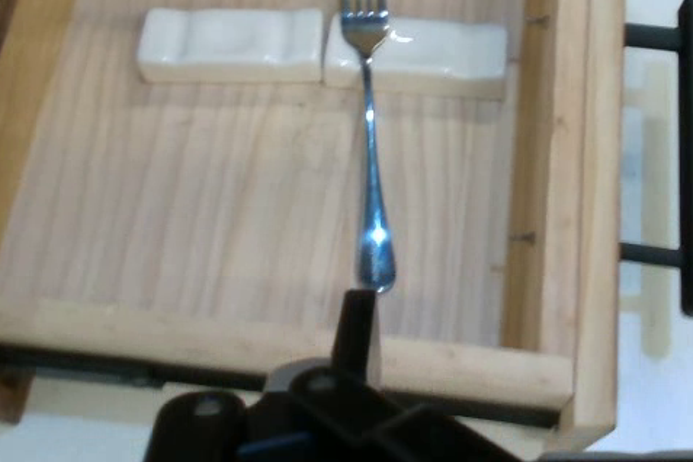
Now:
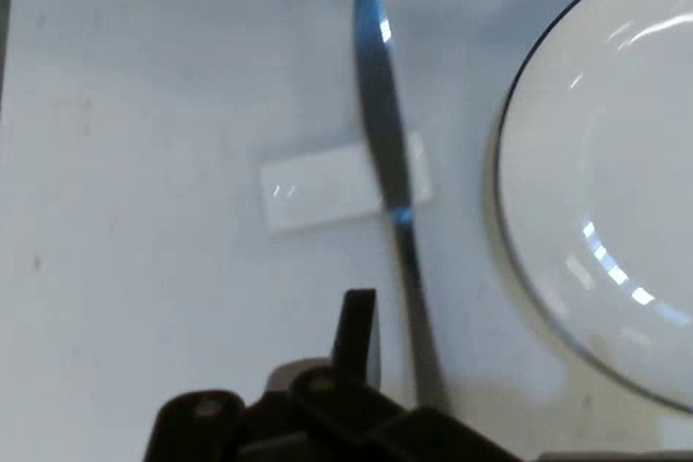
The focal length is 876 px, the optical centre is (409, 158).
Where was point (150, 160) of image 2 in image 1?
out of view
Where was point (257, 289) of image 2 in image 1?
out of view
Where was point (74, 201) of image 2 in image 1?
out of view
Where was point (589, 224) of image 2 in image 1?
out of view
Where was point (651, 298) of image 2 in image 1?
out of view
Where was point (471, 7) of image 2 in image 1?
out of view
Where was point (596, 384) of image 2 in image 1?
out of view
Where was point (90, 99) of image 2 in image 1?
out of view
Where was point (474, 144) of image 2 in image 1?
out of view
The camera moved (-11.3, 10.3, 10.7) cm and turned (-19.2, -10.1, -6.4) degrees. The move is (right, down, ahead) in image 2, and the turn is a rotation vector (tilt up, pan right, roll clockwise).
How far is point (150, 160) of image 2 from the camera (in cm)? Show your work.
Same point in image 1: out of view, so can't triangulate
Estimated depth: about 40.6 cm
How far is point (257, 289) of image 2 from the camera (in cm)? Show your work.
Same point in image 1: out of view, so can't triangulate
Estimated depth: about 38.9 cm
